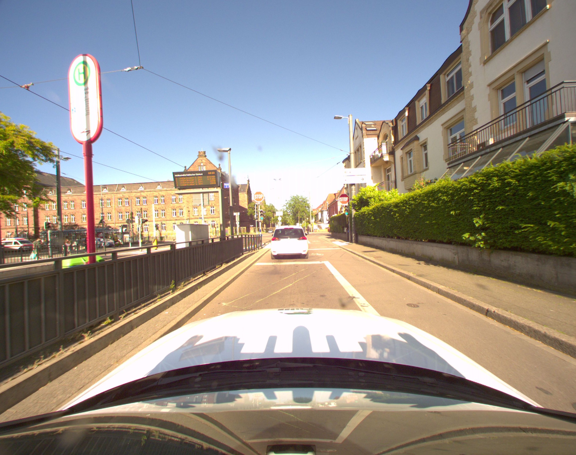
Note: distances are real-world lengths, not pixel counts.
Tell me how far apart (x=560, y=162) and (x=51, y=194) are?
32.5 meters

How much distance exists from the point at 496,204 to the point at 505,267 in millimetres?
1439

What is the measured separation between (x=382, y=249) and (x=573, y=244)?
8.16m

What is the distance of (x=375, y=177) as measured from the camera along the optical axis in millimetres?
23754

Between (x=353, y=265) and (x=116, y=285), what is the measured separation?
24.0 ft

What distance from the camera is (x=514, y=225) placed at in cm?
452

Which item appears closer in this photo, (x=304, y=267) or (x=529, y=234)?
(x=529, y=234)

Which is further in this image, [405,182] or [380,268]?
[405,182]

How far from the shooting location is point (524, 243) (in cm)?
440

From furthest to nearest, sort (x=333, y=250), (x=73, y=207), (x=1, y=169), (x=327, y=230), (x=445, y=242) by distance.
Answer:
1. (x=73, y=207)
2. (x=327, y=230)
3. (x=1, y=169)
4. (x=333, y=250)
5. (x=445, y=242)

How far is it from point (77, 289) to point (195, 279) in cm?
303

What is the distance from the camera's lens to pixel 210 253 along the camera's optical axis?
6352 mm

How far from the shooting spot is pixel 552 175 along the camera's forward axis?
3.79 meters

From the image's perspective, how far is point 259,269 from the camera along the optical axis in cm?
802

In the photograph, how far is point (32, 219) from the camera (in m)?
58.8

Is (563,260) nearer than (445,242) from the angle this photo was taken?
Yes

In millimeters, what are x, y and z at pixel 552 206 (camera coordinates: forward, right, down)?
(3835, 4635, -353)

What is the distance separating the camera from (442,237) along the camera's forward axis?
22.5 feet

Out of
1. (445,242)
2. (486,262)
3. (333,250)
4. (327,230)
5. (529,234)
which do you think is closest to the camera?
(529,234)

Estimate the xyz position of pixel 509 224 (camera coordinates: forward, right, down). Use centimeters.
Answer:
(467, 472, -3)

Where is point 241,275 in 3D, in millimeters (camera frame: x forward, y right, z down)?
(6975, -1639, 1577)

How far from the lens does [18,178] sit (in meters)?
18.1

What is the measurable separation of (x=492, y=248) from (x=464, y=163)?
704 centimetres
